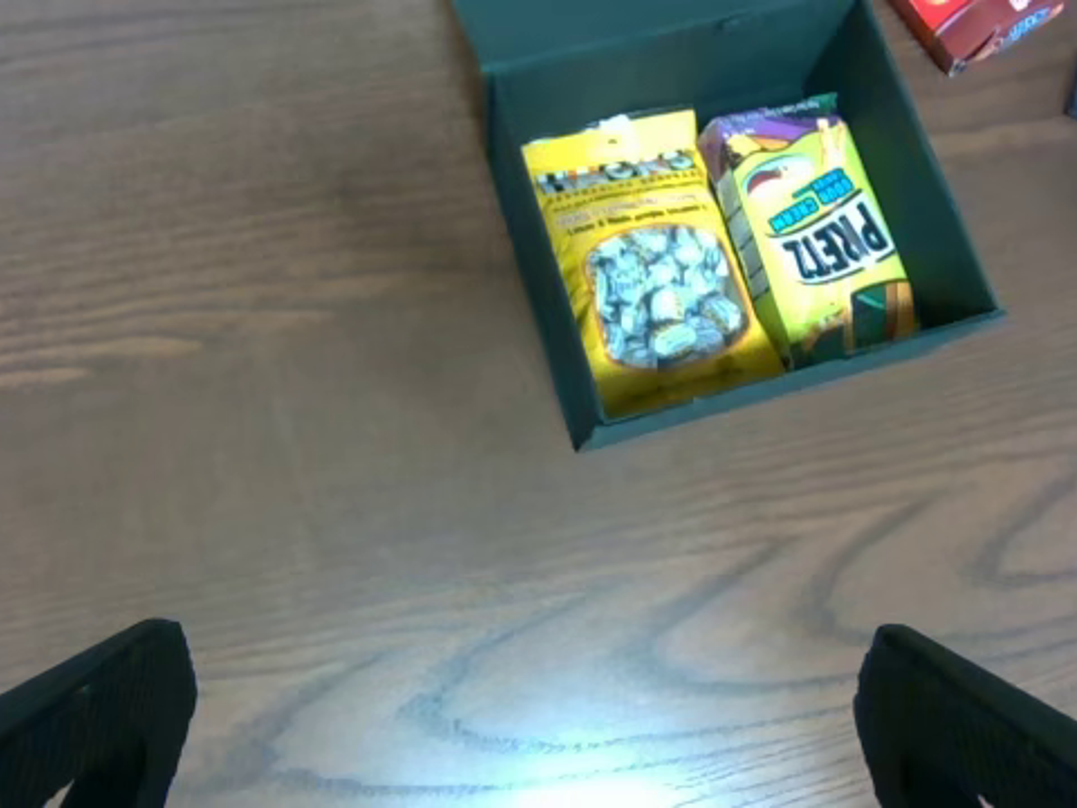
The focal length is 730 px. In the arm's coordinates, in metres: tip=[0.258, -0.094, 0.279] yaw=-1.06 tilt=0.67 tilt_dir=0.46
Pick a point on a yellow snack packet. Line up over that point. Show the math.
Yellow snack packet: pixel (676, 340)
Going straight down, the gripper lands at: (493, 588)
Offset right in the picture ≈ 0.091 m
Offset up in the picture ≈ 0.126 m
Picture right, in the arm's axes = (cos(yaw), sin(yaw)) = (cos(-1.06), sin(-1.06)) = (0.489, -0.872)
Picture up, in the arm's axes = (-sin(yaw), cos(yaw)) = (0.872, 0.489)
Move = offset right × picture right + offset up × picture up = 0.091 × (0.489, -0.872) + 0.126 × (0.872, 0.489) = (0.154, -0.018) m
Goal = tip + move = (0.258, -0.094) + (0.154, -0.018) = (0.412, -0.112) m
Length of the move = √(0.154² + (-0.018)²) = 0.155 m
Lined up to begin with (within 0.02 m)? 0.155 ≥ 0.02, so no
